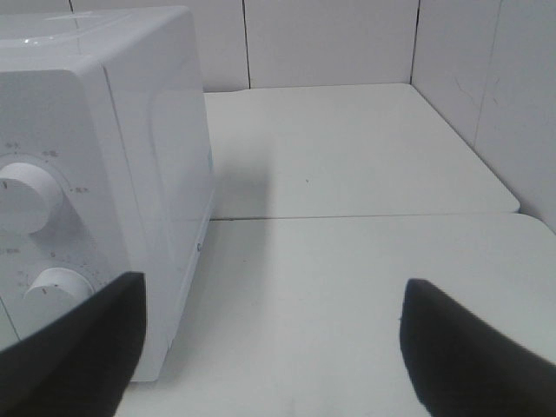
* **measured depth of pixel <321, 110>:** 34.5 in
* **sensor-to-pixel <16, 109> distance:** 8.9 in
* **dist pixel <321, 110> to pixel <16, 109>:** 27.5 in
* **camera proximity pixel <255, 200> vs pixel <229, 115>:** Pixel <255, 200>
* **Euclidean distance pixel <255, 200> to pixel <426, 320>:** 18.8 in
